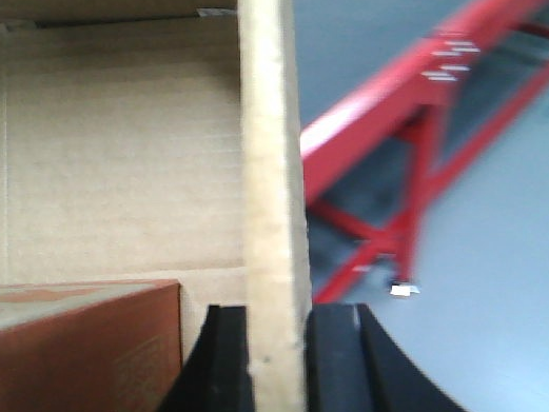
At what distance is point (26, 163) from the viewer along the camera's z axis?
28.1 cm

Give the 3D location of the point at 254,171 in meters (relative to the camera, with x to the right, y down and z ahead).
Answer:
(-0.003, -0.006, 0.090)

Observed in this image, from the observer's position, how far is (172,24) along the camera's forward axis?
27.2cm

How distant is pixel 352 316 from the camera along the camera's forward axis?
0.335ft

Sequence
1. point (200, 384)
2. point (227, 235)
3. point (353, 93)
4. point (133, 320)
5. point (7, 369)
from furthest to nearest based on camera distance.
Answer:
1. point (353, 93)
2. point (227, 235)
3. point (133, 320)
4. point (7, 369)
5. point (200, 384)

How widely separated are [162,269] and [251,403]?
19.0 centimetres

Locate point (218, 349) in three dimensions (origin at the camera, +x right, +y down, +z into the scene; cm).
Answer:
(-1.0, 2.6, 9.4)

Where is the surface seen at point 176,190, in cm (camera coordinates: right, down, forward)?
(-5.0, -0.8, 26.9)

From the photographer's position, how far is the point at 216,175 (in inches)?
10.50

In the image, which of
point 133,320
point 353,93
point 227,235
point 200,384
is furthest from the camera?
point 353,93

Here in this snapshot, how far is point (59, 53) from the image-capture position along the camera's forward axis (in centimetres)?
28.1

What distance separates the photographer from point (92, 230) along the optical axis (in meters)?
0.274

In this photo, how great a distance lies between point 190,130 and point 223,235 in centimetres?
5.7

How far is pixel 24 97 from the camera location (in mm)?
282

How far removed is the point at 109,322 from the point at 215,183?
0.321 feet

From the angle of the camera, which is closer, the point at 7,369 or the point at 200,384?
the point at 200,384

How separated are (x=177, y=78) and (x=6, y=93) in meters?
0.094

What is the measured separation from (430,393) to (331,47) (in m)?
0.879

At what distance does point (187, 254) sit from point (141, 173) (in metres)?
0.048

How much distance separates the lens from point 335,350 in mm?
93

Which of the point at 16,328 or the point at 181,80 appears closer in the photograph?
the point at 16,328

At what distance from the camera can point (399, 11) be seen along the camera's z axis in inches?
37.36
